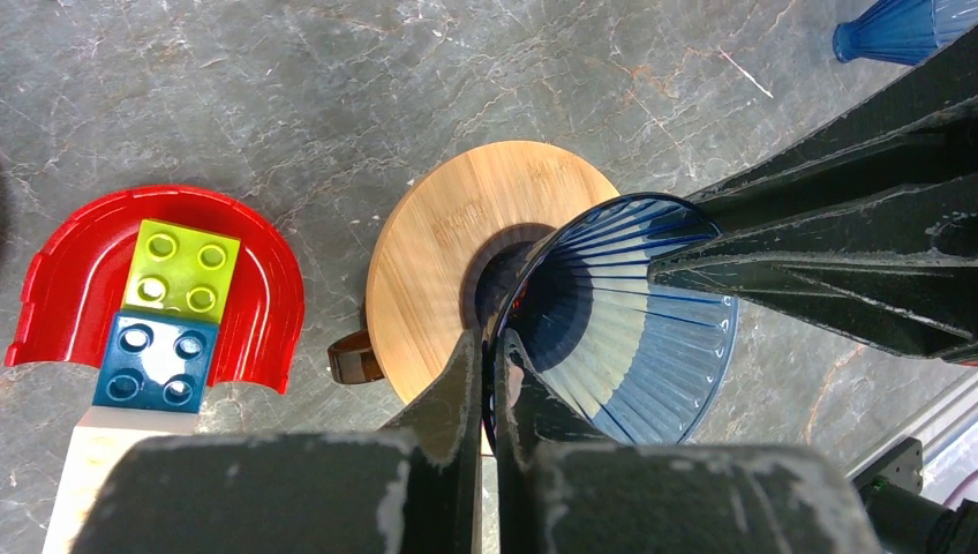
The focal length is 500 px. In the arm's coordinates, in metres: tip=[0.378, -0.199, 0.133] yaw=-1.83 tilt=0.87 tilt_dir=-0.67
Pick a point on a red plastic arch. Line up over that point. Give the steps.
Red plastic arch: pixel (80, 268)
Going straight down, the gripper lands at: (451, 322)
Gap right in the picture ≈ -0.123 m
Gap up in the picture ≈ 0.020 m
Picture right, in the arm's axes = (cos(yaw), sin(yaw)) = (cos(-1.83), sin(-1.83)) = (-0.256, -0.967)
Picture up, in the arm's axes = (-sin(yaw), cos(yaw)) = (0.967, -0.256)
Move = gap right × picture right + gap up × picture up = -0.123 × (-0.256, -0.967) + 0.020 × (0.967, -0.256) = (0.051, 0.114) m
Goal = tip + move = (0.378, -0.199) + (0.051, 0.114) = (0.429, -0.085) m
Distance to move = √(0.051² + 0.114²) = 0.125 m
Lined up to begin with (within 0.02 m)? 0.125 ≥ 0.02, so no
